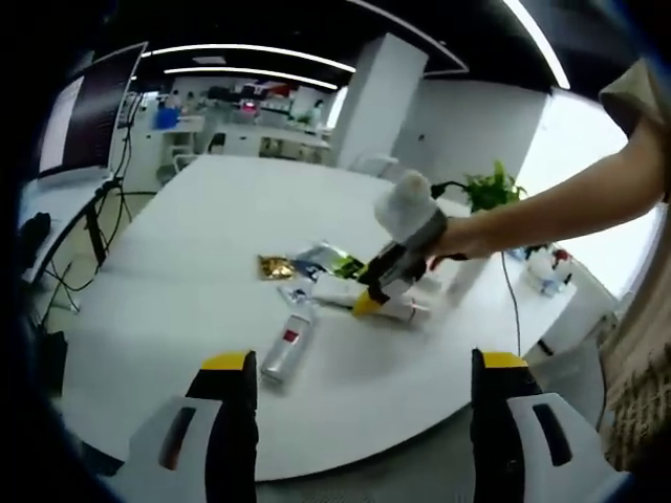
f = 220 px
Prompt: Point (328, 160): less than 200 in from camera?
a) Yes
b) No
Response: a)

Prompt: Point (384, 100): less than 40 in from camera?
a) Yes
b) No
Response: b)

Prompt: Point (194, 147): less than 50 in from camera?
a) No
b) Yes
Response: a)

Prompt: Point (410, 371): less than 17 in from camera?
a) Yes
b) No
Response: a)

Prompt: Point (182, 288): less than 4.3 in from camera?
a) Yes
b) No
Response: b)

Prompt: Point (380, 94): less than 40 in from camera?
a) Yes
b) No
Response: b)

